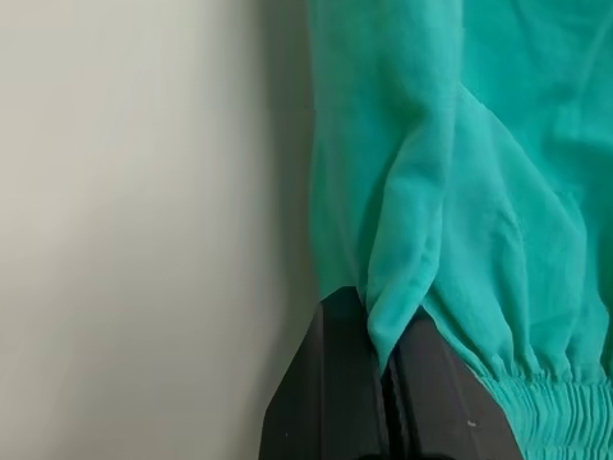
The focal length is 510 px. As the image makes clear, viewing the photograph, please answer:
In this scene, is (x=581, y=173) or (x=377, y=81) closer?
(x=377, y=81)

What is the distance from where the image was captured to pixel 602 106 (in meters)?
0.117

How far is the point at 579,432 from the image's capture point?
99 millimetres

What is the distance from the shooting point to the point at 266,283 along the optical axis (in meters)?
0.123

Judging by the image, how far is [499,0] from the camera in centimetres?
11.4

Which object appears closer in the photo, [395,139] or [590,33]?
[395,139]

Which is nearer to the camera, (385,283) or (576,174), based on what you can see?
(385,283)

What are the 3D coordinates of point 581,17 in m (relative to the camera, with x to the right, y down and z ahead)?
(0.063, -0.048, 0.115)

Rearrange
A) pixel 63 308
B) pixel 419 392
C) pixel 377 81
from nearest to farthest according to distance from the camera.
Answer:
1. pixel 419 392
2. pixel 377 81
3. pixel 63 308

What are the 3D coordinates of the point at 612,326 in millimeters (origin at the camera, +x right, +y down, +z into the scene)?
(66, 21, 106)

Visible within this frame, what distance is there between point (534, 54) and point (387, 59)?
0.168 feet

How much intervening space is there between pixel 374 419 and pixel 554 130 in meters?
0.085

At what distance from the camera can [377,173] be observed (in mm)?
84

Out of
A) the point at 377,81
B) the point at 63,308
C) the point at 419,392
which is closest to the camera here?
the point at 419,392

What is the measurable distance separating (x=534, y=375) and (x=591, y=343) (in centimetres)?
1.6

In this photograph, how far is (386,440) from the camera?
0.060 meters

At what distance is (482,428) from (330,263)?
0.039 m

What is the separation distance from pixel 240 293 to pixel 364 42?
65mm

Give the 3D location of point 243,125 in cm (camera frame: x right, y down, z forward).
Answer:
(-1.6, -2.6, 13.0)

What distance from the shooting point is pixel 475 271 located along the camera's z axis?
98 mm

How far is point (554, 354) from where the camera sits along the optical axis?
101 millimetres

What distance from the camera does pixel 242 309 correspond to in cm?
12.1
